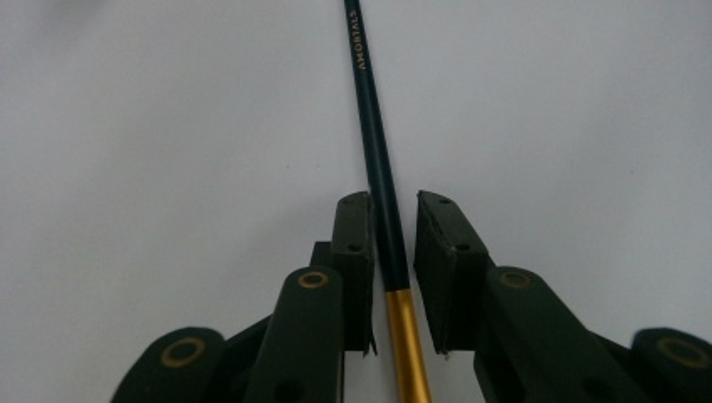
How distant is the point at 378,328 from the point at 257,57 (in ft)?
0.322

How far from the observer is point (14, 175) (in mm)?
119

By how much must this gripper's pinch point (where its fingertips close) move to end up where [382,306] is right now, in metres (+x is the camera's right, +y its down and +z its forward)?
(-0.003, 0.020, -0.020)

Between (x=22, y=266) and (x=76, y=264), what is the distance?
1.7 cm

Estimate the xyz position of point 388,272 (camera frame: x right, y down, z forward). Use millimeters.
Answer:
(8, 18, 93)

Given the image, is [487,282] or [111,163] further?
[111,163]

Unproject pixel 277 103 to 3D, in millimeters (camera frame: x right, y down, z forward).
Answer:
(-27, -33, 124)

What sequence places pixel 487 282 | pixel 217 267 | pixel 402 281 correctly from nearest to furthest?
pixel 487 282 < pixel 402 281 < pixel 217 267

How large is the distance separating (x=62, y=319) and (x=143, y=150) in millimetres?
57

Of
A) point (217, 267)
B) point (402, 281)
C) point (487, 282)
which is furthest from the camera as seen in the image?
point (217, 267)

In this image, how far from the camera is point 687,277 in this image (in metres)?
0.112

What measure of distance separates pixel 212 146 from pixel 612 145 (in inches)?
5.24

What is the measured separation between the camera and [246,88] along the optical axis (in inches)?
4.92

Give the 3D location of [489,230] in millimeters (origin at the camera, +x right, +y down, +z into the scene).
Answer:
(42, 9, 115)

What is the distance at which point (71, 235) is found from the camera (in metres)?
0.115

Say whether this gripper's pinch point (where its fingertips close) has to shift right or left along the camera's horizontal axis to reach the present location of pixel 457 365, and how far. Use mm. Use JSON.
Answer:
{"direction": "right", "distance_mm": 19}

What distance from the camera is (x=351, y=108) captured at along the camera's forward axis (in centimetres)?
12.3

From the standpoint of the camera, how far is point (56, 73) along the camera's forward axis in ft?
0.414

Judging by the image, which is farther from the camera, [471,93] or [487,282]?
[471,93]

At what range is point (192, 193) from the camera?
0.386 ft

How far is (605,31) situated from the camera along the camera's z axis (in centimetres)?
12.9

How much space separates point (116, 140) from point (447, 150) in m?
0.110

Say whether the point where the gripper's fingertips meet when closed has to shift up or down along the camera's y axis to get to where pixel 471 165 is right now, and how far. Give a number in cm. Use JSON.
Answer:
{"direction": "up", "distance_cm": 1.9}

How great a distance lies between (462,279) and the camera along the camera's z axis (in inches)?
2.86

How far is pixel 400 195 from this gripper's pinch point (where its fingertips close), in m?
0.011

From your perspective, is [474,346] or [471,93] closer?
[474,346]

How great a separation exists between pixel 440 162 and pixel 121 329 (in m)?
0.112
